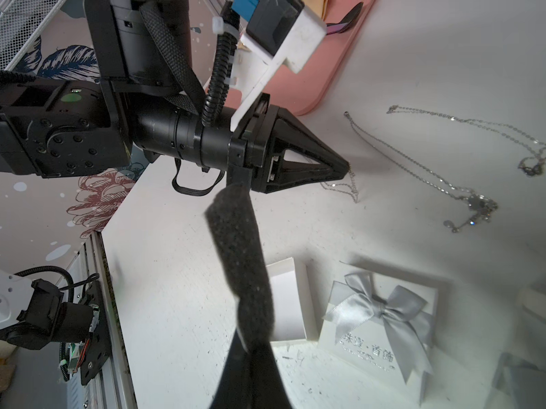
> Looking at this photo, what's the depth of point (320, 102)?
37 cm
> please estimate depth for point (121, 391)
33 cm
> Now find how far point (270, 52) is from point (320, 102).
23 cm
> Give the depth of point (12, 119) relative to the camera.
15 cm
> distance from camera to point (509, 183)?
21 cm
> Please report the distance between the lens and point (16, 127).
15 cm
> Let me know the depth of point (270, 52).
15 cm
